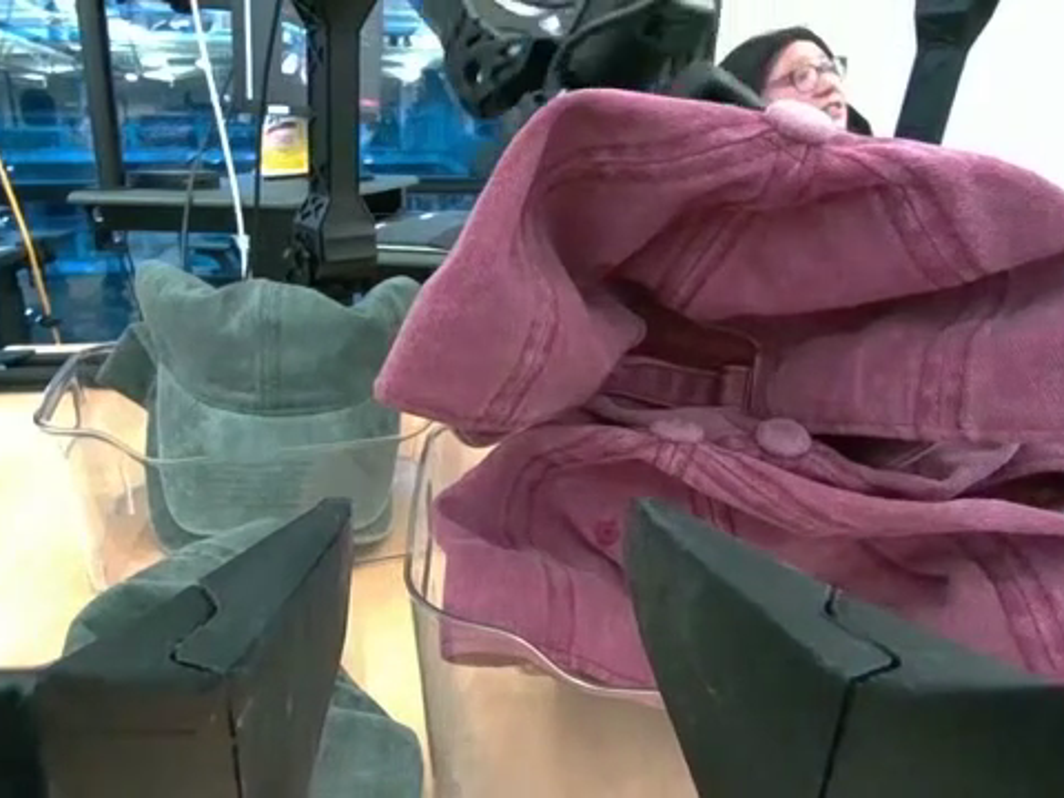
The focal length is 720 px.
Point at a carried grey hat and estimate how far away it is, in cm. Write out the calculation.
Location: (273, 433)
Edge pixels: (148, 403), (400, 418)
Span in the image = √((400 − 148)² + (418 − 403)²) = 252 px
Physical span ≈ 15.9 cm
Distance = focal length × physical span ÷ span in the image = 720 × 15.9 ÷ 252 = 45.4 cm
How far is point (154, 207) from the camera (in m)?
1.164
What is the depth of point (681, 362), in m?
0.220
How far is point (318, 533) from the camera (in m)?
0.088
